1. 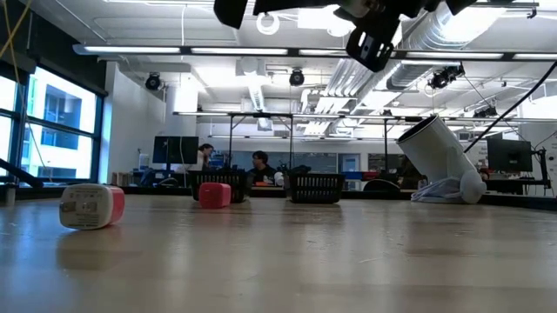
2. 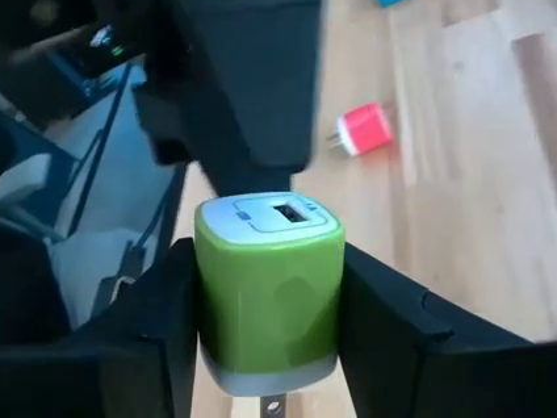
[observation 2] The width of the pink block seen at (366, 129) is 0.040 m.
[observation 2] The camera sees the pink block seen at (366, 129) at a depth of 0.335 m.
